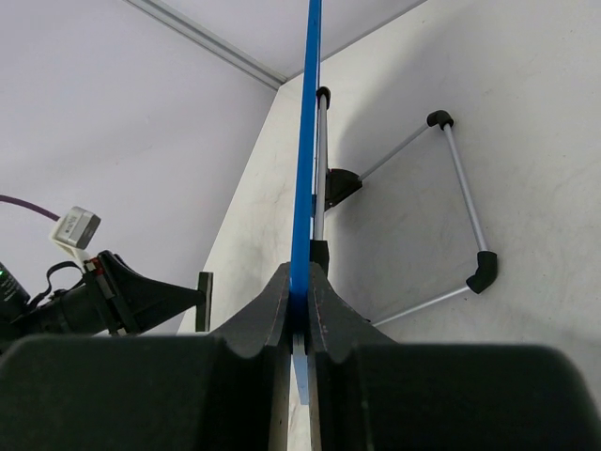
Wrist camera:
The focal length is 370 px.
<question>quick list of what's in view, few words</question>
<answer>blue-edged panel, metal tube legs with black joints, two black grippers, pale surface</answer>
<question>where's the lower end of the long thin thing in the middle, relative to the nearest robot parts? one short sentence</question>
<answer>It's between the two black gripper fingers at the bottom of the view.</answer>
<question>Length of the straight line joining the spot at (x=241, y=333) and the folding metal stand leg at (x=465, y=193)? I need it in centimeters.</question>
<answer>22.0 cm.</answer>
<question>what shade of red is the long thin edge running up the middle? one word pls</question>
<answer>Blue</answer>
<question>Tell me the distance from the viewpoint to the folding metal stand leg at (x=465, y=193). I need it in centimeters.</question>
<answer>25.2 cm.</answer>
